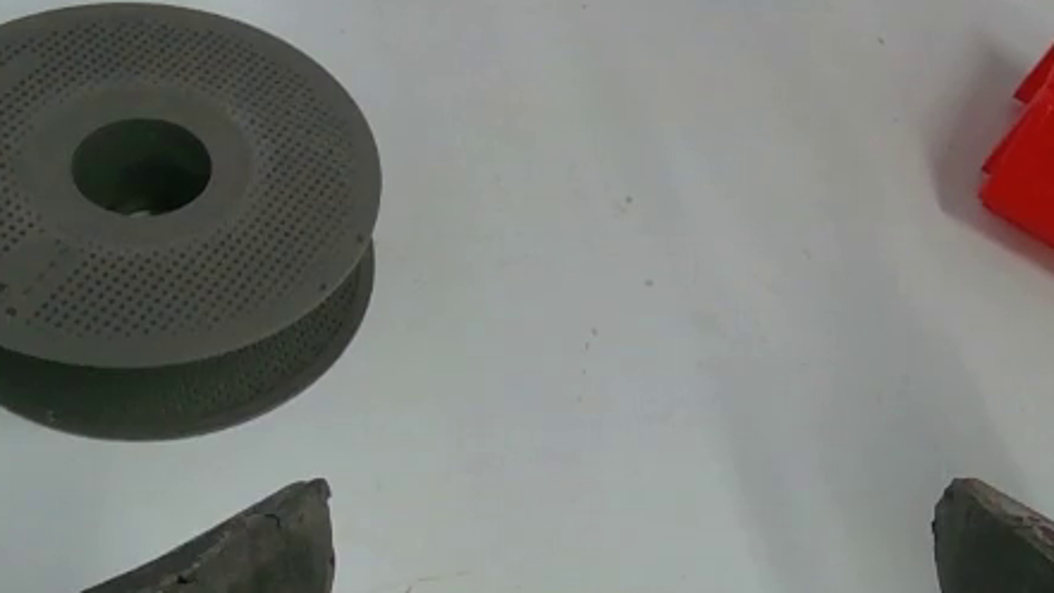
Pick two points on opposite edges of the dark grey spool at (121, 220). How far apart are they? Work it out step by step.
Physical size ≈ 19.9 cm
Endpoints: (121, 5), (121, 436)
Size in the image = 436 - 5 = 431 px
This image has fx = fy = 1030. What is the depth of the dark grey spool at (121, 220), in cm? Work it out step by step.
Depth = focal length × physical size / size in the image = 1030 × 19.9 / 431 = 47.6 cm
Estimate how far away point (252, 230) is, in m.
0.434
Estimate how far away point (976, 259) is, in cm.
64.3
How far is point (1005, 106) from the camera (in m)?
0.735
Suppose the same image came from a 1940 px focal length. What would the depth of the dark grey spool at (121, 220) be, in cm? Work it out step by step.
Depth = focal length × physical size / size in the image = 1940 × 19.9 / 431 = 89.6 cm
